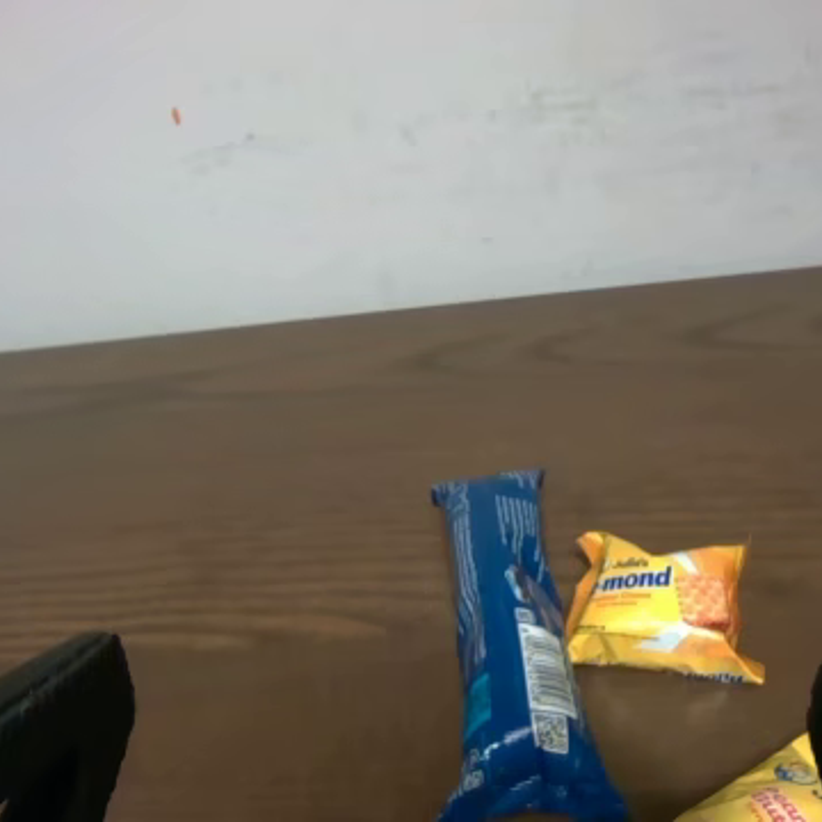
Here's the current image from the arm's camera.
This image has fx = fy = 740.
lateral move to align with the small yellow almond packet located at 654,608 (metres): 0.072 to the right
up-down alignment to the yellow bag located at 782,777, tool frame (metres): 0.125 down
the yellow bag located at 782,777 side-to-side offset (metres): 0.097 to the right
